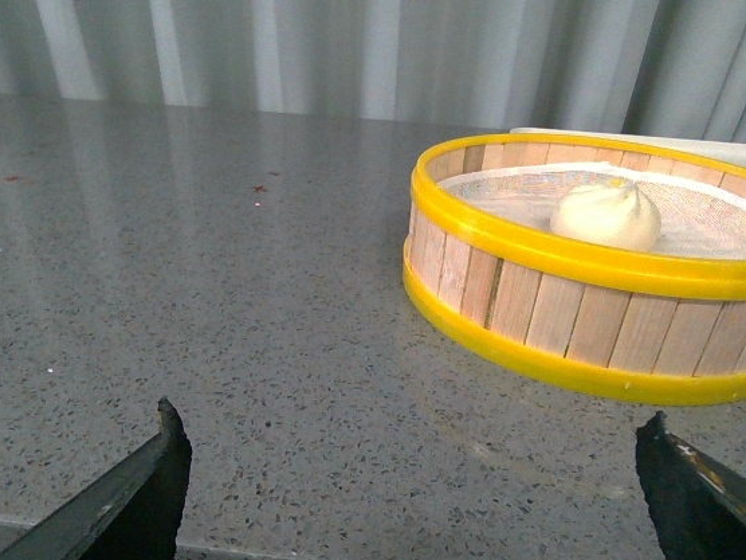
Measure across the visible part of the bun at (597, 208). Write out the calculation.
Real size ≈ 5.4 cm
Opposite edges: (560, 201), (661, 221)
Size in pixels = √((661 − 560)² + (221 − 201)²) = 103 px
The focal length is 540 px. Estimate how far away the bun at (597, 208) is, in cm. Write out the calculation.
Distance from the camera = focal length × real size ÷ size in pixels = 540 × 5.4 ÷ 103 = 28.3 cm
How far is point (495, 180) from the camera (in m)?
0.382
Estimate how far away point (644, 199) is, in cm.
28.7
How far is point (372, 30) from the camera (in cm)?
69.0
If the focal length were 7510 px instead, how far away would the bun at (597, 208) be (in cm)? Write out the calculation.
Distance from the camera = focal length × real size ÷ size in pixels = 7510 × 5.4 ÷ 103 = 393.7 cm
